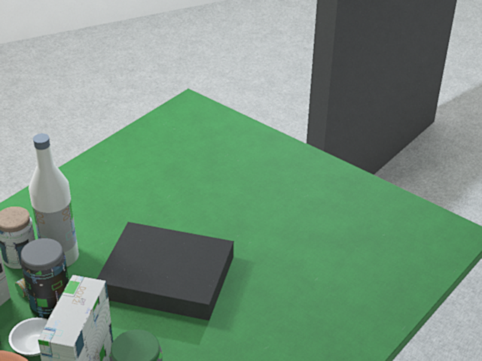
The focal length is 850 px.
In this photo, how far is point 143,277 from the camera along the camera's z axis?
5.460 feet

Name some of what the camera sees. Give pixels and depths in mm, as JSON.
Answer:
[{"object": "bottle", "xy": [52, 201], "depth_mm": 1637}]

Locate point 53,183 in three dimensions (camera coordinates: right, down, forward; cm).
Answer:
(-35.7, 0.5, 162.8)

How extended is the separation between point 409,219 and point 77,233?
724 mm

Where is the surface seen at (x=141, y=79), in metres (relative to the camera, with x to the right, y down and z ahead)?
(-0.414, -0.424, 3.573)

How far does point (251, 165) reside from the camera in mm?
2027

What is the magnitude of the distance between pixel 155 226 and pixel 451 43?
246.0 cm

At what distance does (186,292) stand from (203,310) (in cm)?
4.8

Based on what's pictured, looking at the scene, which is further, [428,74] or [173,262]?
[428,74]

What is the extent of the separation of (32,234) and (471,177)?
6.099 feet

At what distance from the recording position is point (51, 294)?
1.595 metres

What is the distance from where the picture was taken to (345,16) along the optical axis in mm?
2422

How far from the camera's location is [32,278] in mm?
1569

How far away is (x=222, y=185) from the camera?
1.966m

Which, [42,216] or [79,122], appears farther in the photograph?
[79,122]

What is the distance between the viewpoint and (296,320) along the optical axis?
164.4cm

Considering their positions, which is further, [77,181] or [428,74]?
[428,74]

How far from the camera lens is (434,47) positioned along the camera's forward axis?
3033 millimetres
